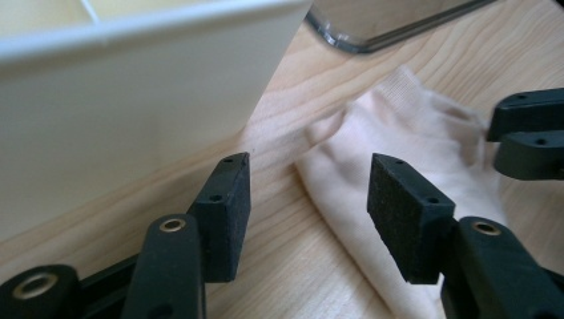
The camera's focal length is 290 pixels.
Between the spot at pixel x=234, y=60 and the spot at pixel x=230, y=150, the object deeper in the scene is the spot at pixel x=230, y=150.
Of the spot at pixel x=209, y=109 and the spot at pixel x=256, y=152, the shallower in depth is the spot at pixel x=209, y=109.
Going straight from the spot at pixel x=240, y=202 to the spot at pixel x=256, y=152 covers 2 in.
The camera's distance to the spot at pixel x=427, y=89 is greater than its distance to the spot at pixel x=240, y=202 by 4 in.
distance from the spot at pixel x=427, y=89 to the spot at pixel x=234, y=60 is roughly 6 in
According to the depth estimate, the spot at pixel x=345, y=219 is 5 in from the camera.
